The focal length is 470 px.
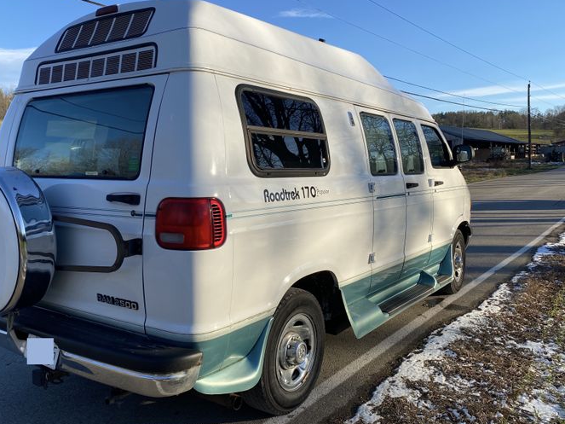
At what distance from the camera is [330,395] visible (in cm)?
353

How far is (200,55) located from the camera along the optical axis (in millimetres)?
2642

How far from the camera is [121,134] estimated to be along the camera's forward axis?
9.32 feet

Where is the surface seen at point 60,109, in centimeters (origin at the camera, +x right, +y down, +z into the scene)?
(-155, -72, 324)

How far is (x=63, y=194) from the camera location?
2920 millimetres

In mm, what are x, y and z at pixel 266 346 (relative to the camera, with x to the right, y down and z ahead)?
(-102, 845, 2982)

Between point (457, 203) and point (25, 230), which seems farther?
point (457, 203)

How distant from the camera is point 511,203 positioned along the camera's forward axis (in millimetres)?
16410

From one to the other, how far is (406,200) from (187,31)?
2.83 m

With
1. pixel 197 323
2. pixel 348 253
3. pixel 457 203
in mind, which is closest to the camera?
pixel 197 323

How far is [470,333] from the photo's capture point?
4.69m

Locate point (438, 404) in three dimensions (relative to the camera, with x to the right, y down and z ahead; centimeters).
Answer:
(109, 135, 335)

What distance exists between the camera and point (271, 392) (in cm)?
307

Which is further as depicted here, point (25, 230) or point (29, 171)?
point (29, 171)

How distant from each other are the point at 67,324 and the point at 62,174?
3.26ft

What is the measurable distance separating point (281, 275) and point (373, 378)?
139cm

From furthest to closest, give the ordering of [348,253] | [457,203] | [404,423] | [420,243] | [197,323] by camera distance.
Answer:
[457,203]
[420,243]
[348,253]
[404,423]
[197,323]

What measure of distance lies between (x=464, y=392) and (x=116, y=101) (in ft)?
10.5

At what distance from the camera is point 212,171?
100 inches

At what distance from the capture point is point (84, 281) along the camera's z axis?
2.86 m

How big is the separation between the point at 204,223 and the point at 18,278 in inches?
44.1

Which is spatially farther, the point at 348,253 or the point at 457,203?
the point at 457,203

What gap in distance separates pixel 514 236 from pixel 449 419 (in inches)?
318
